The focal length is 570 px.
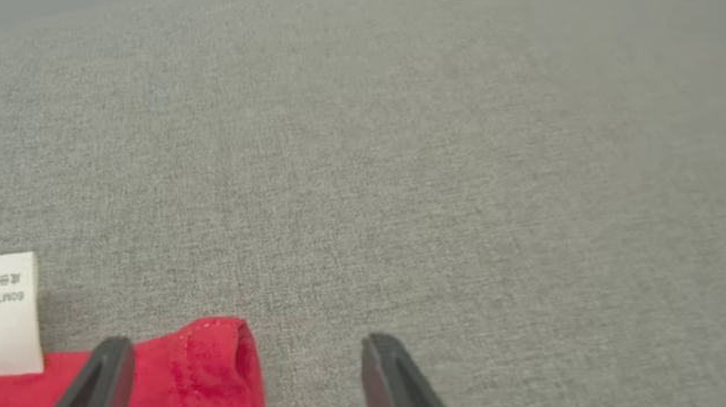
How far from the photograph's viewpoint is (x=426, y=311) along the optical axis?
0.149 metres

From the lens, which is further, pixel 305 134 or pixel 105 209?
pixel 305 134

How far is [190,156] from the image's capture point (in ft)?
0.611

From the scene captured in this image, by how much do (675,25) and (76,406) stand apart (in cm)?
25.6

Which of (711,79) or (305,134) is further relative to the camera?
(711,79)

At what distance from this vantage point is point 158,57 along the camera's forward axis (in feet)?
0.769

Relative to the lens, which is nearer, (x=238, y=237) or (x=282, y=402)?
(x=282, y=402)

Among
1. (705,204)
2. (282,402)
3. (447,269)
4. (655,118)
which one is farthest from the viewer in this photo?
(655,118)

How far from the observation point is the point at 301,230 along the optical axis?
165 millimetres

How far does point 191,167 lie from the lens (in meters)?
0.182

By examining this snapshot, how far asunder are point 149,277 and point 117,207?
0.106 ft

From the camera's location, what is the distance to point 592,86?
0.220 meters

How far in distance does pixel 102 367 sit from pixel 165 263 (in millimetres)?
70

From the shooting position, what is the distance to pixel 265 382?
130 mm

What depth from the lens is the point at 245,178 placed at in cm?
17.8

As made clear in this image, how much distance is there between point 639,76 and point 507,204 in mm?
84

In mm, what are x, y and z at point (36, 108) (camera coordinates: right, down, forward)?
(-126, -39, 209)

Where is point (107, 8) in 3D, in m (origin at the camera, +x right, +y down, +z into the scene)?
(-0.129, -0.100, 0.286)

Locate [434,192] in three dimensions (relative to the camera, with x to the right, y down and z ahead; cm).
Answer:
(2.0, -0.3, 17.9)

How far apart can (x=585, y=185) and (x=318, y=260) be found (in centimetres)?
8.3

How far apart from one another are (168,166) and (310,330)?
79 mm

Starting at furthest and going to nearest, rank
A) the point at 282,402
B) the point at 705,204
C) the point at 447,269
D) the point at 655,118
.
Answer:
the point at 655,118, the point at 705,204, the point at 447,269, the point at 282,402

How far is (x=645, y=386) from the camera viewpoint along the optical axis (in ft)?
0.462
